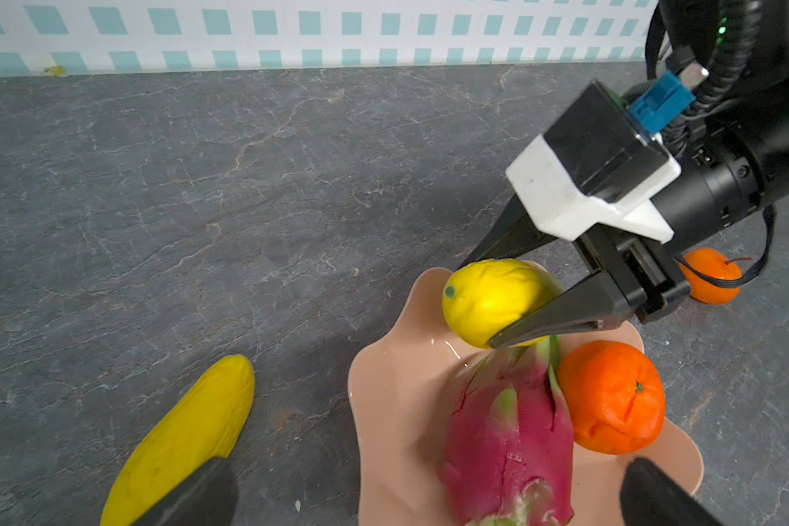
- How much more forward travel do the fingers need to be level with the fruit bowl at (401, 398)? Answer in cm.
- 16.3 centimeters
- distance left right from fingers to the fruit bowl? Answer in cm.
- 1.5 centimeters to the left
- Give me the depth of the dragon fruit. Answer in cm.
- 22.7 centimeters
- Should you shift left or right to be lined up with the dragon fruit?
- right
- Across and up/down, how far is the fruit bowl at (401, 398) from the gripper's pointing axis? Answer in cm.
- 1.5 centimeters to the left / 13.6 centimeters down
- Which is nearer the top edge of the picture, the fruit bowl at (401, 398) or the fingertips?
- the fruit bowl at (401, 398)
